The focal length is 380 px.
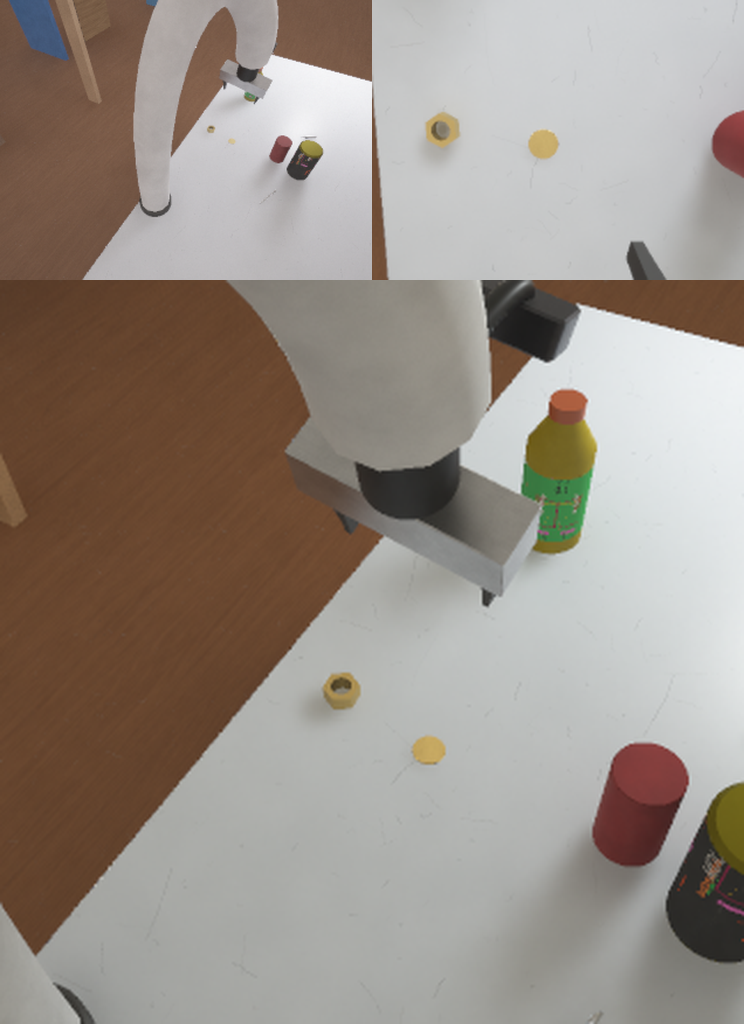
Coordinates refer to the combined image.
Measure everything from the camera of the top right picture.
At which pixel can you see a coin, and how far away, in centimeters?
(543, 143), 32.5 centimeters

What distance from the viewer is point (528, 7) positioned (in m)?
0.309

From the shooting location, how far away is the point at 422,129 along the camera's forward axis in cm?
32.4

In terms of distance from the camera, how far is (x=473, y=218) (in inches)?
13.33

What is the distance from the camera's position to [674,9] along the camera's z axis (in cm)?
31.1

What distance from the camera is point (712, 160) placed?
0.331 metres

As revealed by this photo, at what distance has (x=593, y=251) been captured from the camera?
0.344 metres

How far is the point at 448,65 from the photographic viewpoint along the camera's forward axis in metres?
0.315

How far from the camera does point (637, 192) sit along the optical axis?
0.335 m

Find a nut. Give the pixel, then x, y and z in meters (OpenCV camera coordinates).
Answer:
[433,132], at (-0.107, -0.006, 0.317)
